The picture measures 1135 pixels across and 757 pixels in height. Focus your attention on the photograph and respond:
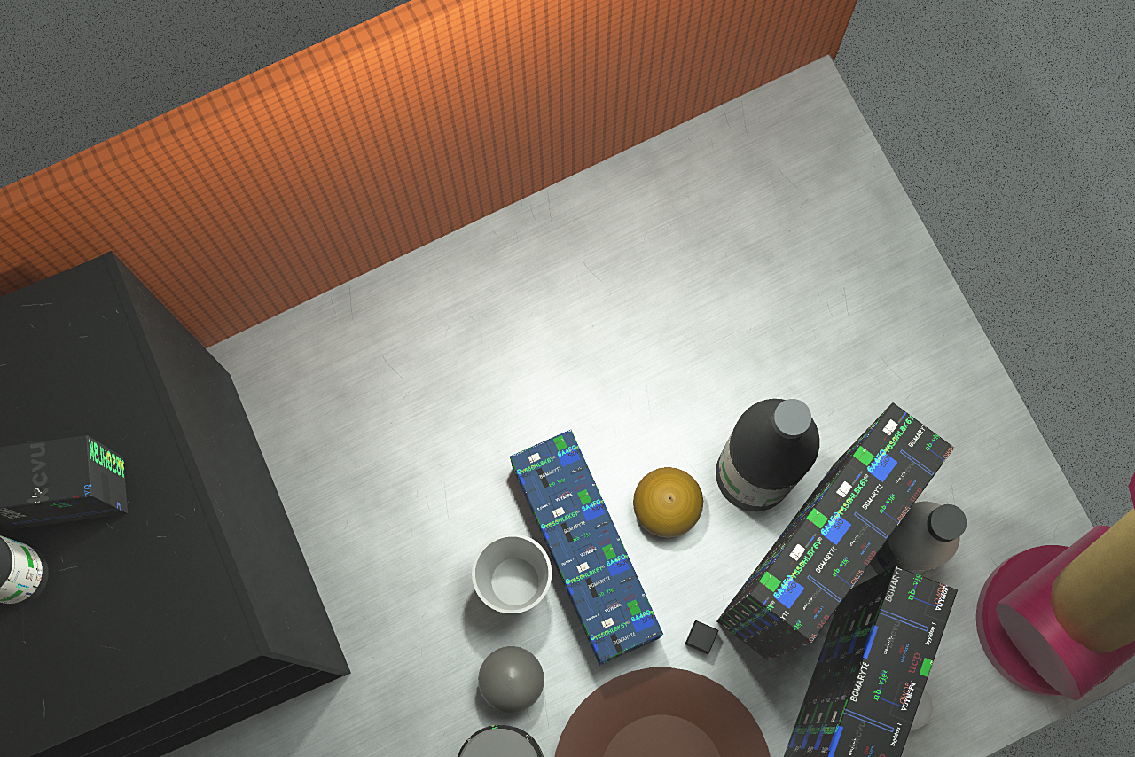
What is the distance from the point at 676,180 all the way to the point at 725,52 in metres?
0.17

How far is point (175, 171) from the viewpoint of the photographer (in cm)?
126.5

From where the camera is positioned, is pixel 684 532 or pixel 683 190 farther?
pixel 683 190

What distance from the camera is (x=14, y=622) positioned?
1.20 meters

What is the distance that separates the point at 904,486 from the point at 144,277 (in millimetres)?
654

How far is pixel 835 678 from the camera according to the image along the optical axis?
1.46 m

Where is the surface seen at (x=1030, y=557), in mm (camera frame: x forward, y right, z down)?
(1609, 440, 171)

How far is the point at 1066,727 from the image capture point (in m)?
2.29

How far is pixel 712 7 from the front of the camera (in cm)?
147.1

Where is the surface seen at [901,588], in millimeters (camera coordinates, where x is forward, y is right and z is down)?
(1358, 268, 168)

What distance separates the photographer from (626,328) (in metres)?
1.69

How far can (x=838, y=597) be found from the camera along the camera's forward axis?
1.32 meters

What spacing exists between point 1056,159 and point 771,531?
1.06m

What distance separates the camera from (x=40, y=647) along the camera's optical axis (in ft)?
3.92

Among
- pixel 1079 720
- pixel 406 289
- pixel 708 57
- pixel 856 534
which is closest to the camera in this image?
pixel 856 534

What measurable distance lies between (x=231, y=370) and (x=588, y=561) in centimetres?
41.2

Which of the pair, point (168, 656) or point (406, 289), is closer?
point (168, 656)
